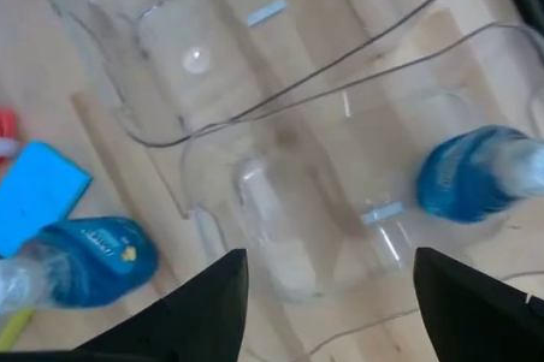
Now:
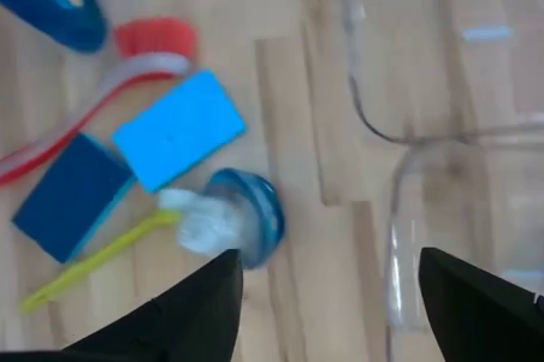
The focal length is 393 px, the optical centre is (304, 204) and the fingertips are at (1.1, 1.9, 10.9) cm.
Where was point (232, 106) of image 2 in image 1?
[71, 164]
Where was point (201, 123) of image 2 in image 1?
[46, 189]
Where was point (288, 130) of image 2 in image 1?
[128, 164]
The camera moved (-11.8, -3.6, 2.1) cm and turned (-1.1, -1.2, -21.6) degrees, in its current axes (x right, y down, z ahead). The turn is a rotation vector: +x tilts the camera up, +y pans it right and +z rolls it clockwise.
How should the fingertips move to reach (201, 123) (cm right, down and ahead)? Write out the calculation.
In image 1: (46, 189)
Lens distortion: small
With the camera's turn undone = (46, 189) rotated by (1.1, 1.2, 21.6) degrees = (81, 90)
Parallax in x = 81 − 201 = -120 px
Pixels from centre = 81 − 304 = -223 px
Depth = (focal length × move right − pixels from centre × move ahead) ÷ parallax = (393 × (-11.8) − (-223) × 2.1) ÷ (-120) = (-4637.4 − (-468.3)) ÷ (-120) = -4169.1 ÷ (-120) = 34.7 cm
Right of the camera = (x − centre x) × depth ÷ focal length = (201 − 304) × 34.7 ÷ 393 = -9.1 cm
Down from the camera = (y − centre y) × depth ÷ focal length = (123 − 204) × 34.7 ÷ 393 = -7.2 cm
From the fingertips = (right, down, depth) − fingertips = (-9.1, -7.2, 34.7) − (1.1, 1.9, 10.9) = (-10.2, -9.1, 23.8) cm
Between the fingers? no
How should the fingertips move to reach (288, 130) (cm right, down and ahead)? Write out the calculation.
In image 1: (128, 164)
Lens distortion: small
With the camera's turn undone = (128, 164) rotated by (1.1, 1.2, 21.6) degrees = (165, 97)
Parallax in x = 165 − 288 = -123 px
Pixels from centre = 165 − 304 = -139 px
Depth = (focal length × move right − pixels from centre × move ahead) ÷ parallax = (393 × (-11.8) − (-139) × 2.1) ÷ (-123) = (-4637.4 − (-291.9)) ÷ (-123) = -4345.5 ÷ (-123) = 35.3 cm
Right of the camera = (x − centre x) × depth ÷ focal length = (288 − 304) × 35.3 ÷ 393 = -1.4 cm
Down from the camera = (y − centre y) × depth ÷ focal length = (130 − 204) × 35.3 ÷ 393 = -6.6 cm
From the fingertips = (right, down, depth) − fingertips = (-1.4, -6.6, 35.3) − (1.1, 1.9, 10.9) = (-2.5, -8.5, 24.4) cm
Between the fingers? no
